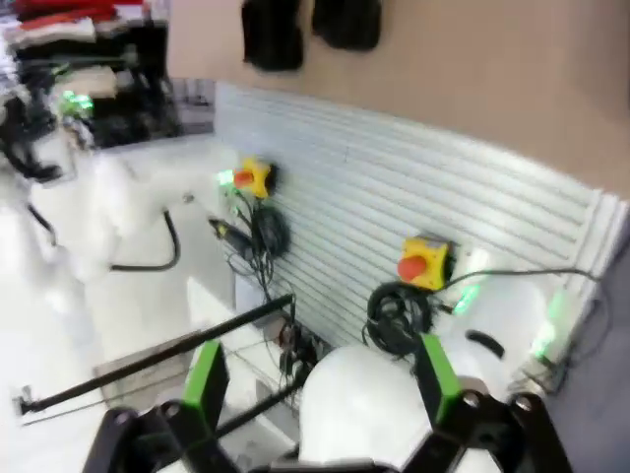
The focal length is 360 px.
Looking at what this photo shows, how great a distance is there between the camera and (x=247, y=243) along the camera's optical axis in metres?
1.034

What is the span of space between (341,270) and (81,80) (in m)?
1.690

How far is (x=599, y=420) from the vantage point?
3.409ft

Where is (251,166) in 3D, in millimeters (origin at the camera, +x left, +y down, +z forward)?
(160, -193, 880)

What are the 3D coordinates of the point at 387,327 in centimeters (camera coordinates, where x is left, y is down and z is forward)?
(-15.2, 17.8, 73.3)

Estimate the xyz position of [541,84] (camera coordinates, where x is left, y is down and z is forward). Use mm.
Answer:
(-262, -183, 327)

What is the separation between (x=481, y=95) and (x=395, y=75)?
0.430 ft

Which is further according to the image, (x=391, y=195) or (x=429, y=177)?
(x=391, y=195)

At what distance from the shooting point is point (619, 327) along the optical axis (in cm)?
96.6

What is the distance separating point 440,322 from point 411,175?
0.283 metres

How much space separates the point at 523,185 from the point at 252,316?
0.556m

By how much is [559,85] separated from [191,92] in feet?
8.678

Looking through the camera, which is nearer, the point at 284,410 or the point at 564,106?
the point at 564,106

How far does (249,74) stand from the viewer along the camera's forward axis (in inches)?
26.30

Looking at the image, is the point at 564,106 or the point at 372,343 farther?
the point at 372,343

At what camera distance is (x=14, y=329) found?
1353 millimetres

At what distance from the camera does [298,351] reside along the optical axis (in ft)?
3.047

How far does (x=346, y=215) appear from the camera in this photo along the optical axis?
78.1 cm

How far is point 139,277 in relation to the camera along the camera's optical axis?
189.4 centimetres

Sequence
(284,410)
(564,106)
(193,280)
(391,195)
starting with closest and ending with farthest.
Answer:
(564,106) → (391,195) → (284,410) → (193,280)

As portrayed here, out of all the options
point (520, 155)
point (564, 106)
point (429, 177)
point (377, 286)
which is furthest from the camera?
point (377, 286)

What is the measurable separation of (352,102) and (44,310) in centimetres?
185.0

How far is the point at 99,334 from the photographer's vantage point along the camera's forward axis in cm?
179.3
